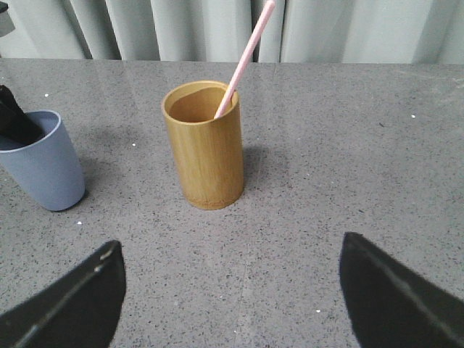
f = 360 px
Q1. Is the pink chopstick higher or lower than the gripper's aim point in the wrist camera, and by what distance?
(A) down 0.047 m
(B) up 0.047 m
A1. B

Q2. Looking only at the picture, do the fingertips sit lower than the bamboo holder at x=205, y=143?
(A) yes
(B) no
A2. A

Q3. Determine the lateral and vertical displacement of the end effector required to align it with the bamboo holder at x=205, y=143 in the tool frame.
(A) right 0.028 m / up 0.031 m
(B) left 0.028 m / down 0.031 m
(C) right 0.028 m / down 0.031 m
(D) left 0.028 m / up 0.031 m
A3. B

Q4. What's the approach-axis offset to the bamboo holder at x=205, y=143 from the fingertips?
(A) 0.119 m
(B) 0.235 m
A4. B

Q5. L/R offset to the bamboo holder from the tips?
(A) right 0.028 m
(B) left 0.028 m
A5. B

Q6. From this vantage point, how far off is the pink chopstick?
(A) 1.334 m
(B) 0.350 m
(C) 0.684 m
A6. B

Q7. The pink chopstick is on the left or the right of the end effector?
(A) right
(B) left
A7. A

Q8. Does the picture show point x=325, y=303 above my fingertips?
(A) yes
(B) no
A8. B

